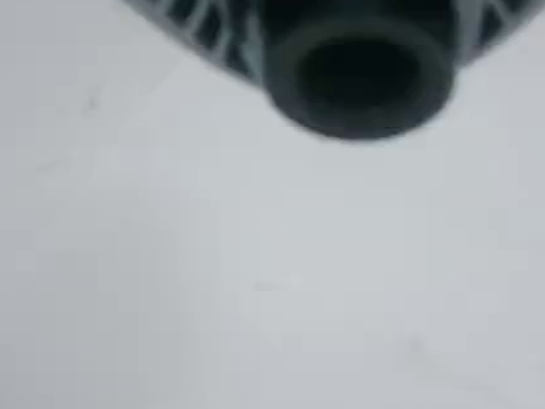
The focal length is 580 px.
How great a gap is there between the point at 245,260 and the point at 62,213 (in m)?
0.066

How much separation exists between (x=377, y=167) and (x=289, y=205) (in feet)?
0.106

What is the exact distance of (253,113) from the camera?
0.174m

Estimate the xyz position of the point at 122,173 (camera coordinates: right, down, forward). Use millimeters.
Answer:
(-49, -10, 193)

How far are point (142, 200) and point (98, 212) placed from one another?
1.7 centimetres

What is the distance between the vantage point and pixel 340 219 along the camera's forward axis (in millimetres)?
193

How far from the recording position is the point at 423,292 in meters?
0.208

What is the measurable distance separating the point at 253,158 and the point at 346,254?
0.159ft

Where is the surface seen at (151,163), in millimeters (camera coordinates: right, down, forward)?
(-39, -13, 189)

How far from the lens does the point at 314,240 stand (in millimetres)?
200

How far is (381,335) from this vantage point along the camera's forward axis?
0.223m

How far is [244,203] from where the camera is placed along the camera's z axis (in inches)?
7.64

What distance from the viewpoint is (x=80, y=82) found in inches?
6.87

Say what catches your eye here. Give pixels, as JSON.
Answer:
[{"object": "dark sleeve", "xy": [360, 80]}]

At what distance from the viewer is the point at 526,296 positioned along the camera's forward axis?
0.203m
